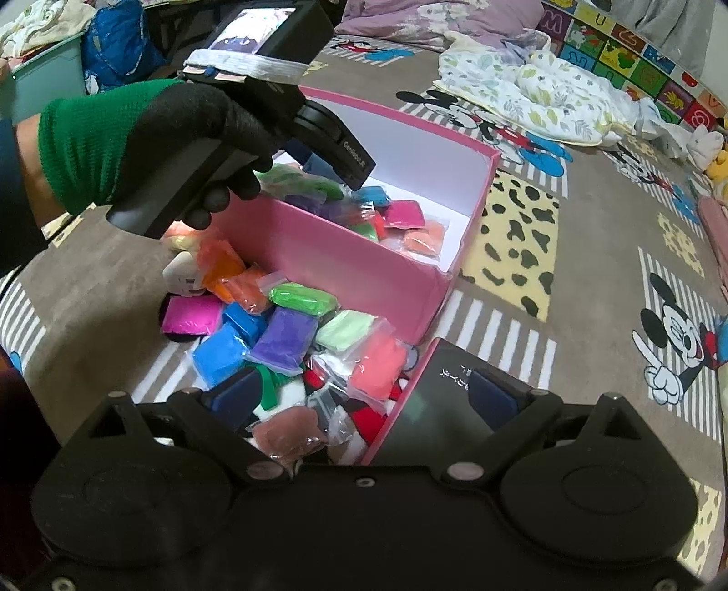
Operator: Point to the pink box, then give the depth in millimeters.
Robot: (346, 267), 256 mm
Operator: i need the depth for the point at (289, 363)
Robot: 251 mm.
